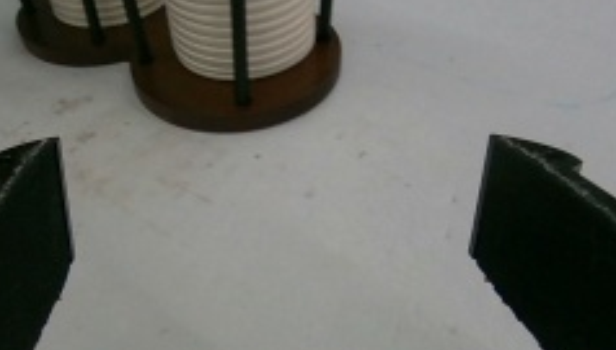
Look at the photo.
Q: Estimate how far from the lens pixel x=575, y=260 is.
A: Estimated at 0.089m.
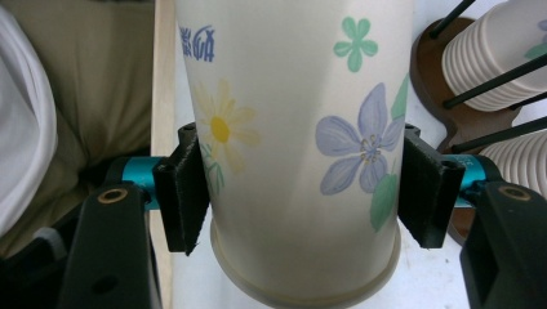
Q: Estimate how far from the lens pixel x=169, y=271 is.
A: Estimated at 0.176m.
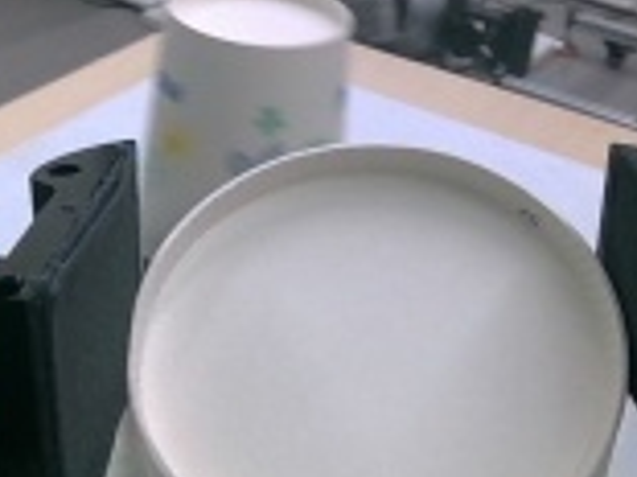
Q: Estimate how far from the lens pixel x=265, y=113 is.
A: Estimated at 0.241m.
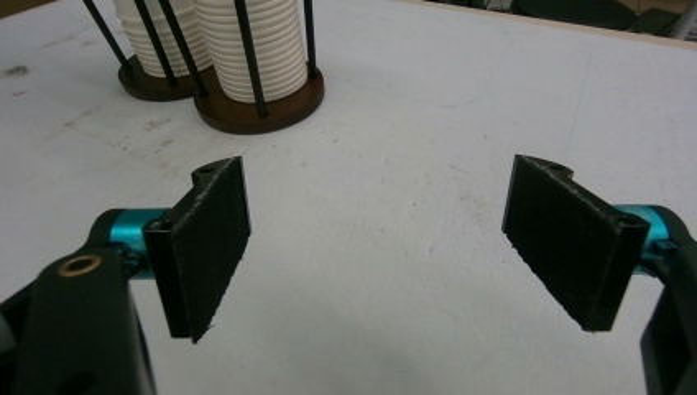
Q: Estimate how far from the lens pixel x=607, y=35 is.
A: Estimated at 0.362m.
